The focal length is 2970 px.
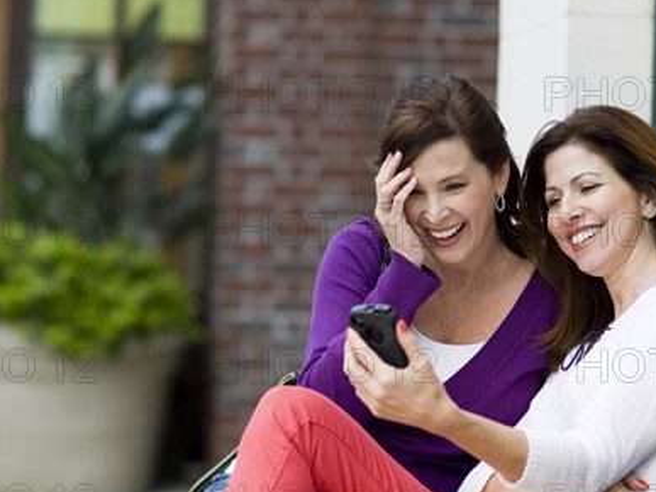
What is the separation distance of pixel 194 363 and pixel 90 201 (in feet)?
3.09

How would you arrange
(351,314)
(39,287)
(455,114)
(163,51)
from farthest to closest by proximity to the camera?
(163,51)
(39,287)
(455,114)
(351,314)

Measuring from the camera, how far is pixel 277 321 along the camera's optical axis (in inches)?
501

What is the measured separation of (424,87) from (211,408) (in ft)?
23.1

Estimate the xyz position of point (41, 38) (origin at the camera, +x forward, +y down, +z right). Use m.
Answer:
(16.04, -1.12, -1.54)

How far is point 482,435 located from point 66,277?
771 centimetres

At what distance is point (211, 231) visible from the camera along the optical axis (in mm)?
13792

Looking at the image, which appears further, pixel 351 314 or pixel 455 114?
pixel 455 114

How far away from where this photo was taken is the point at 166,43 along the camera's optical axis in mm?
15377

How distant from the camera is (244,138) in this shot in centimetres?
1263

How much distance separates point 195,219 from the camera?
13.9 metres

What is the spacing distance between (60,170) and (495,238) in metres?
7.30

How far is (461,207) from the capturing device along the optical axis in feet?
20.5

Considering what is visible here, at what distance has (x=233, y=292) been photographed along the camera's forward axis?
1271 cm

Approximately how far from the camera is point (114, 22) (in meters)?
15.8

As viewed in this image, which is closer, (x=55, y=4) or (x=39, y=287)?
(x=39, y=287)

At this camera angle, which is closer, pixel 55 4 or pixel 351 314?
pixel 351 314

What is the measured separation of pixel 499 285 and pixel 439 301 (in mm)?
156

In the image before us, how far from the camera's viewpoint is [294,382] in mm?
6663

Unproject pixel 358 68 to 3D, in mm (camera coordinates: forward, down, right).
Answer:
(12609, -752, 130)

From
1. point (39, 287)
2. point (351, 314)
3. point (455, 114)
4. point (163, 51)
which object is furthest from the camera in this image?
point (163, 51)

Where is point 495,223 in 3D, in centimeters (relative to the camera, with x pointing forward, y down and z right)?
(660, -5, 37)

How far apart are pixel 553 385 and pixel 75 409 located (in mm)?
7107
